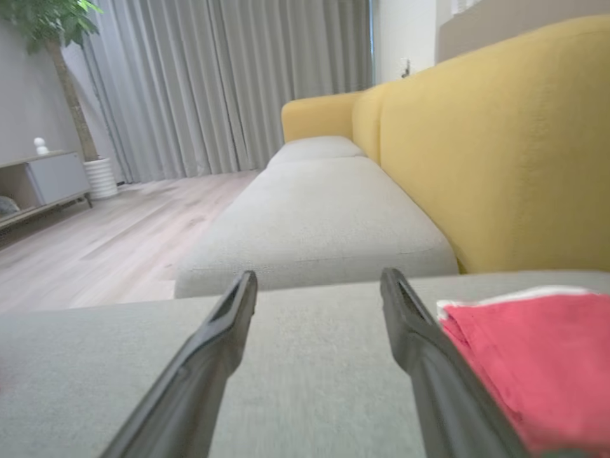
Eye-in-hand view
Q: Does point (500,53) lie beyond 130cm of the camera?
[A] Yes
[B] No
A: [B]
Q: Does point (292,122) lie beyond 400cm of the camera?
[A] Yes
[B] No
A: [B]
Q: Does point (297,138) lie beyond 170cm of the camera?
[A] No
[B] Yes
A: [B]
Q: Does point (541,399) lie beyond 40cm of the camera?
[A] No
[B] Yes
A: [A]
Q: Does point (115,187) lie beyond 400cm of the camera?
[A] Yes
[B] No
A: [B]
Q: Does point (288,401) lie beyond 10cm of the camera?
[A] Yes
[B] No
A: [A]
